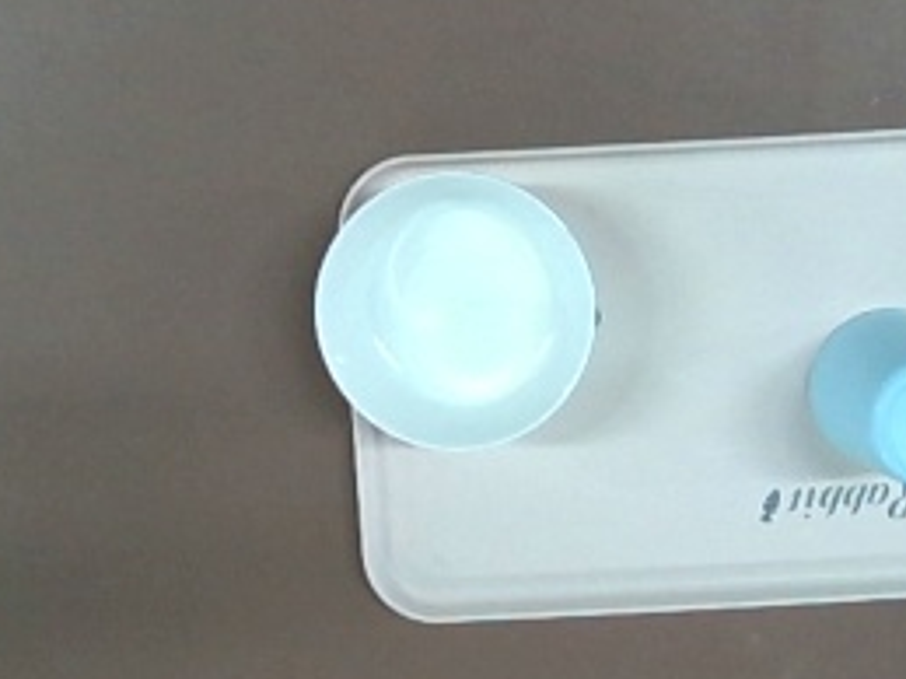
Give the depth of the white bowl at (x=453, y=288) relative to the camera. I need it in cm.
Somewhere near 60.9 centimeters.

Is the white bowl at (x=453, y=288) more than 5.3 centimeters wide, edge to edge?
yes

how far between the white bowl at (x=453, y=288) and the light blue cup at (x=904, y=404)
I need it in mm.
201 millimeters or so.

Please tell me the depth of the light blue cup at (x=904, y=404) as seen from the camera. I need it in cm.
Estimated at 54.4 centimeters.

